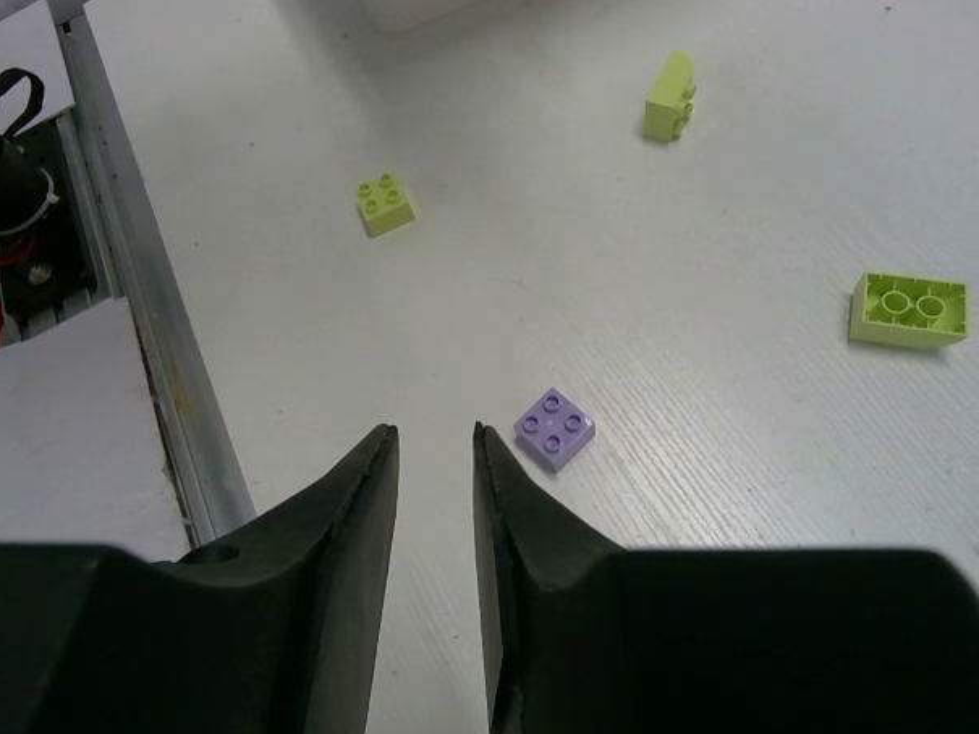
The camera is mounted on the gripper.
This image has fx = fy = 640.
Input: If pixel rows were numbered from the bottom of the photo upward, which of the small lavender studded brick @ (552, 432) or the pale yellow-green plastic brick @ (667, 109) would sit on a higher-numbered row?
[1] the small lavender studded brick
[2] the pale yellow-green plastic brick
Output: [2]
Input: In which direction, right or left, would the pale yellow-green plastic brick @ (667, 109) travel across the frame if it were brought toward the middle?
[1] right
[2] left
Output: [2]
